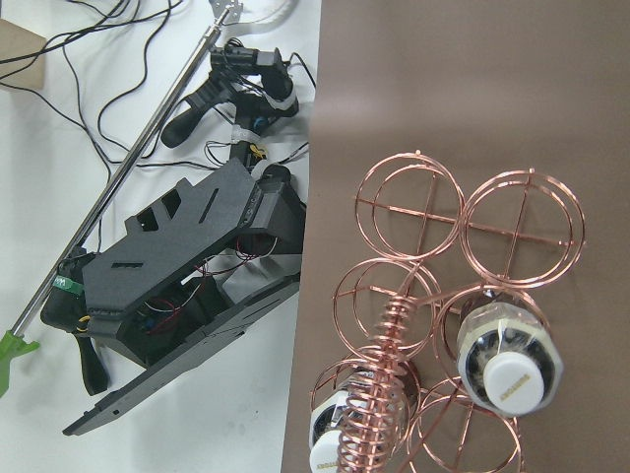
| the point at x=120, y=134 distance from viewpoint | 75.8cm |
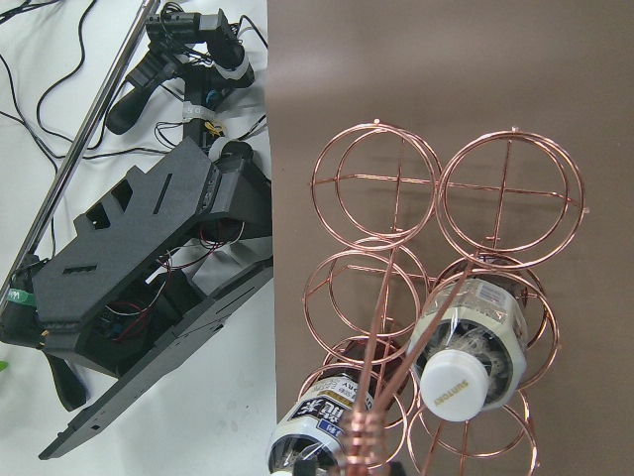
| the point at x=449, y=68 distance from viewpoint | 41.5cm |
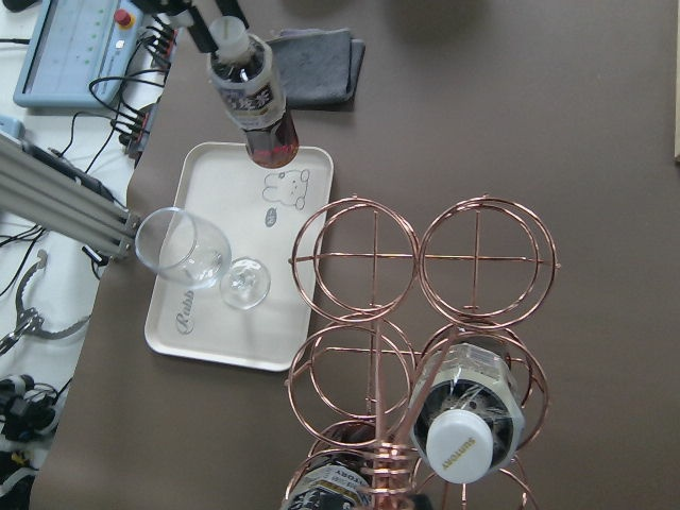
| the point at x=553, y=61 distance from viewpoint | 65.3cm |
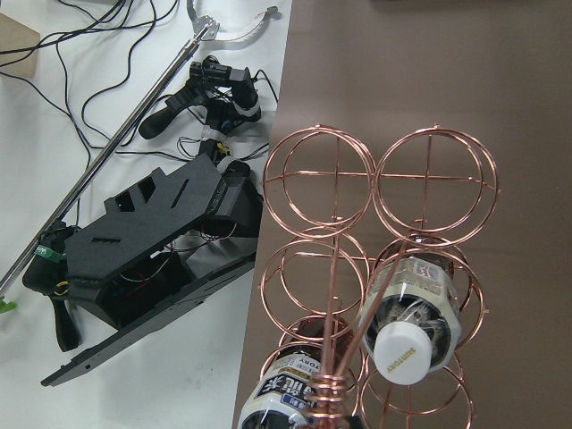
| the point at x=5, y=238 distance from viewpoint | 84.7cm |
